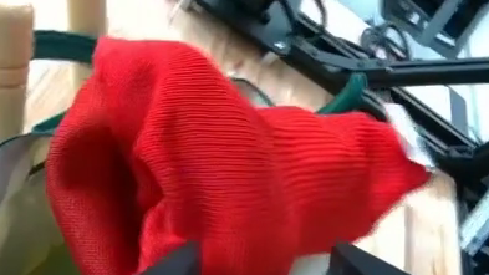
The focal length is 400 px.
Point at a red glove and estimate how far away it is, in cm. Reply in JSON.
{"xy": [202, 204], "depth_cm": 10.7}
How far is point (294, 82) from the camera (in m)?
0.449
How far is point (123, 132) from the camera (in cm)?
11.3
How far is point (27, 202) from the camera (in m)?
0.142
